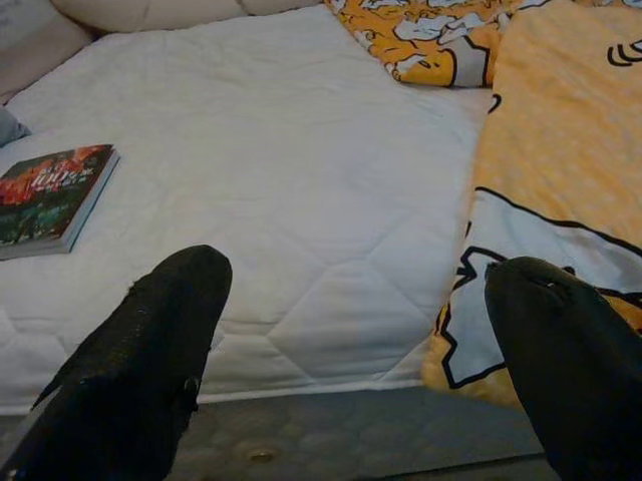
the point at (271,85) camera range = 70.2 centimeters
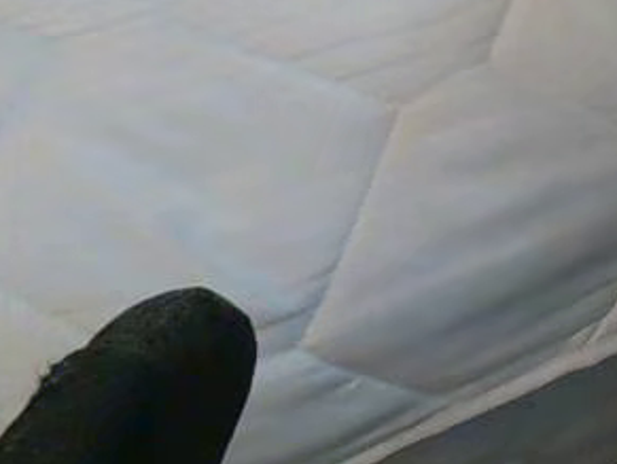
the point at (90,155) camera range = 28.8 centimeters
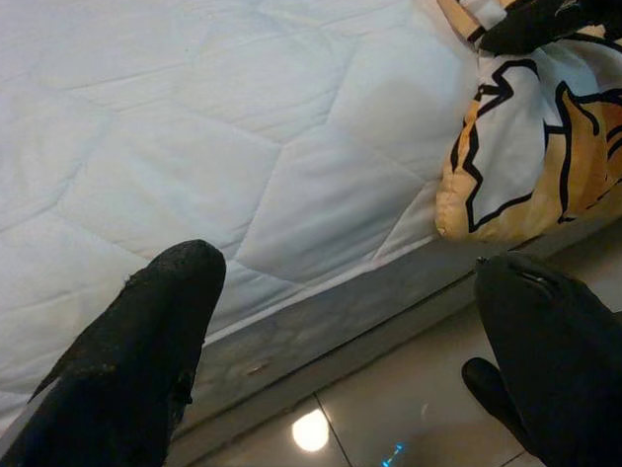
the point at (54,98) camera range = 28.7 centimeters
